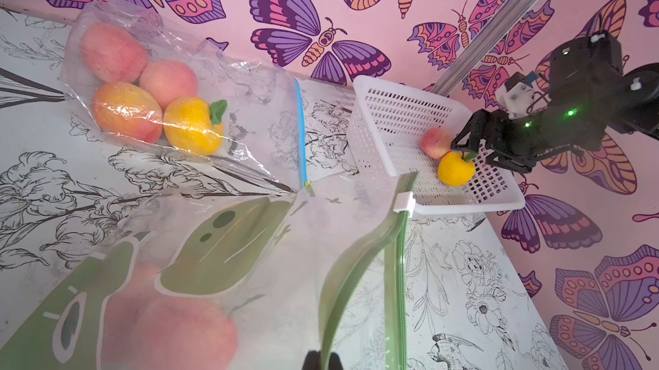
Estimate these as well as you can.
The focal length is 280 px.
Input: Which way should a virtual pan shift the view, left or right, so that the pink peach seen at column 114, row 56 drifts toward the edge?
Output: right
Input: Moving the pink peach only sideways to close the gap with the yellow fruit seen at column 455, row 170, does it go left or right?
Output: right
Input: Suppose a toy car drives from the yellow fruit seen at column 455, row 170 straight to the photo's left side. Does it have to cross the middle of the photo?
Output: yes
Input: Suppose the picture is drawn on a screen starting at its bottom row. Which shows up first, the pink peach or the yellow fruit seen at column 455, row 170?
Output: the yellow fruit
Input: If the pink peach and the yellow fruit seen at column 455, row 170 swapped places, would the pink peach look bigger to the camera afterward?
Output: no
